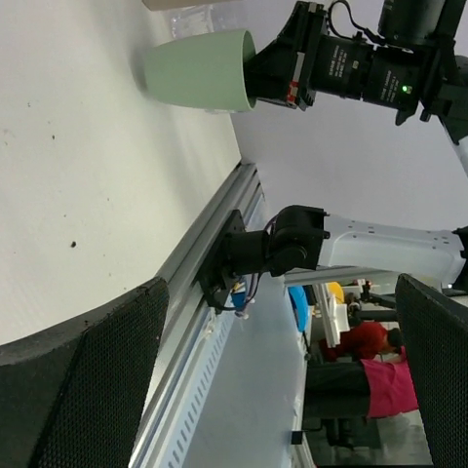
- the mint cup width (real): 2.8 inches.
